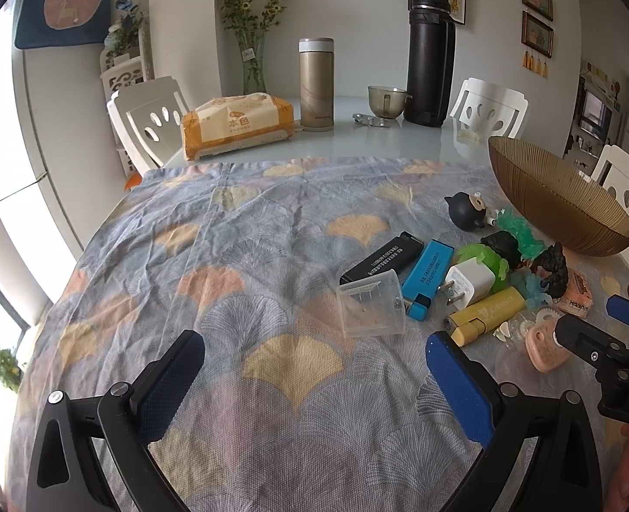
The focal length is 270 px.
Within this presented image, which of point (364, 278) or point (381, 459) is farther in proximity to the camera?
point (364, 278)

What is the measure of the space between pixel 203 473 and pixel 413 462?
0.350 feet

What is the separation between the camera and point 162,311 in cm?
16.9

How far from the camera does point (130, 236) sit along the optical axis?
0.237 m

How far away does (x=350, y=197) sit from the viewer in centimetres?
28.5

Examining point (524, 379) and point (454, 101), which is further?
point (454, 101)

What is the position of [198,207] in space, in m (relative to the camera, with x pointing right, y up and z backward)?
(-0.127, 0.053, -0.271)

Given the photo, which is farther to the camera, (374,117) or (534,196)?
(374,117)

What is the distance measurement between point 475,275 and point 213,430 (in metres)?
0.191

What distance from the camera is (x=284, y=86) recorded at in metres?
0.870

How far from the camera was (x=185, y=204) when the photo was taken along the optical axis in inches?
10.90

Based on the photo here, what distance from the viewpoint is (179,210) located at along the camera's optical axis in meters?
0.269

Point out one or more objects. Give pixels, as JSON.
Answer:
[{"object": "clear cup", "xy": [372, 304]}]

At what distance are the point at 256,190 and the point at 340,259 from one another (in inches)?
5.60

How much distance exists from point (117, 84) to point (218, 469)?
1226 millimetres

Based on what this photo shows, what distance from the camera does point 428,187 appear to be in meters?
0.311

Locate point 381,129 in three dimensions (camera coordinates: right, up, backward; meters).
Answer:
(0.144, 0.271, -0.516)

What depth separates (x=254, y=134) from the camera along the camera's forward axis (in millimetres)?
406
